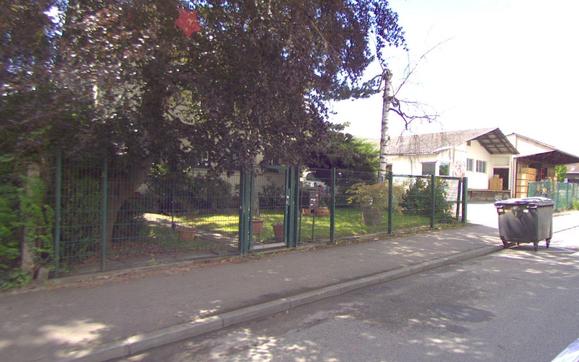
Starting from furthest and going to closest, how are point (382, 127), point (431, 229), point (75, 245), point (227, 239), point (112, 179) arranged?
point (382, 127), point (431, 229), point (227, 239), point (112, 179), point (75, 245)

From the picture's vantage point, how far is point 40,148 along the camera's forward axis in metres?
4.93

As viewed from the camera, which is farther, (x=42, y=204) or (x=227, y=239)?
(x=227, y=239)

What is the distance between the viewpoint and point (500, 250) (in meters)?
9.12

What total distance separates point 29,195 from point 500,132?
39.6 m

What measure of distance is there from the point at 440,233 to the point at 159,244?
26.3ft

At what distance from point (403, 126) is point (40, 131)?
11229 mm

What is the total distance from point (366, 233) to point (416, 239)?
125 cm

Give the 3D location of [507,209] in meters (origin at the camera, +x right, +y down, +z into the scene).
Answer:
(5.71, 0.74, 9.75)

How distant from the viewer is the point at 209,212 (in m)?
13.4

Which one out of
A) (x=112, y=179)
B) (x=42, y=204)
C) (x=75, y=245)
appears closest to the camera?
(x=42, y=204)

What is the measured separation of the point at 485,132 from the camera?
32.7 metres

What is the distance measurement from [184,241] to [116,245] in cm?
123

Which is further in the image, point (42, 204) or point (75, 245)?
point (75, 245)

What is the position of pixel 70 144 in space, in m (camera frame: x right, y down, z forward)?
(-3.14, -0.50, 5.00)

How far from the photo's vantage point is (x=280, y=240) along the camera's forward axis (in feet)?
26.4

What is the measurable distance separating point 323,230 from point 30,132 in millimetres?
6789

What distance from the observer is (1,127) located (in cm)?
445

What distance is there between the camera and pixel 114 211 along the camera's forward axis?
20.8ft

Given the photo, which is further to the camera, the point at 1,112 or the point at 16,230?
the point at 1,112

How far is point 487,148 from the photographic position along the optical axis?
3947 centimetres

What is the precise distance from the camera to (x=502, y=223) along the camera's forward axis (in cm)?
988

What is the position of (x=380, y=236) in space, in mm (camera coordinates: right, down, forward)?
(2415, 1427, 9752)
